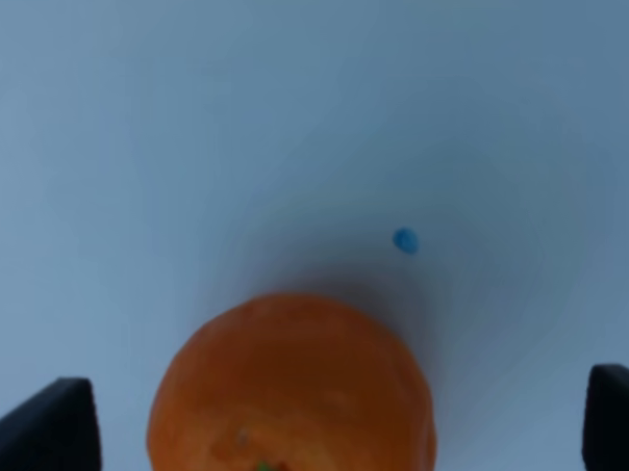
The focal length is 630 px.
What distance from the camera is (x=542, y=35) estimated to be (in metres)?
0.18

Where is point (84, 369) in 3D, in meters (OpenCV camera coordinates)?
(-0.075, 0.044, 0.211)

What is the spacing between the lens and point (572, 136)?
183 mm

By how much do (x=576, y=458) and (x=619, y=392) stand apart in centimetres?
10.5

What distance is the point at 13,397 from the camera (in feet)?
0.71

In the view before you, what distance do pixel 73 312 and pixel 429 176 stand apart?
0.397 ft

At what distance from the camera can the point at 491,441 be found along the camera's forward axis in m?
0.20

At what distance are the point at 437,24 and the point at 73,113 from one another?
4.35 inches

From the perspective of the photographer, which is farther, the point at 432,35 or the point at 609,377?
the point at 432,35

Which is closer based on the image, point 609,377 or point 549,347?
point 609,377

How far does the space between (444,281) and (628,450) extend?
0.09 m

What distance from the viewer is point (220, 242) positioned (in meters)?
0.20

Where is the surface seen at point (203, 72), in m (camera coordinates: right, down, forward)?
(-0.032, -0.048, 0.188)

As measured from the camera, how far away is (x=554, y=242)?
18.9cm

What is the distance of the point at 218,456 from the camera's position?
14.2cm

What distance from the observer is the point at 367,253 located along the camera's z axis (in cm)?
19.5

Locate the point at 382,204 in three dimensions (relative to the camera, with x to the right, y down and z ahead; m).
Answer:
(0.021, -0.009, 0.191)

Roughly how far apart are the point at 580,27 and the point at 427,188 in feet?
0.20

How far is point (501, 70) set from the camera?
7.12 inches

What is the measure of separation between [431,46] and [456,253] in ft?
0.20
